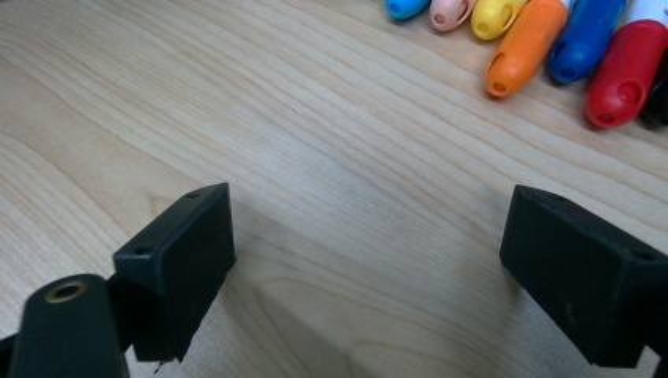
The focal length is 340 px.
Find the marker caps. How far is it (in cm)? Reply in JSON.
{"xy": [520, 48], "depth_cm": 12.0}
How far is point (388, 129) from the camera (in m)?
0.12
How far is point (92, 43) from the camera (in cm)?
14.5
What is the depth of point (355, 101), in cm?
12.9
